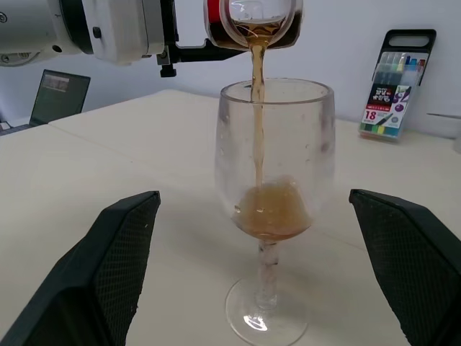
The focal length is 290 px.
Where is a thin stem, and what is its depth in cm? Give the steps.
Pixel: (266, 293)
Edge pixels: (259, 275), (276, 275)
Size in pixels = 276 − 259 = 17 px
True size ≈ 1.4 cm
Distance from the camera = focal length × true size / size in pixels = 290 × 1.4 / 17 = 23.9 cm
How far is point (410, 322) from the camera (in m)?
0.070
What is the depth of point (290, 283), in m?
0.249
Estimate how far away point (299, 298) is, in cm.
23.6
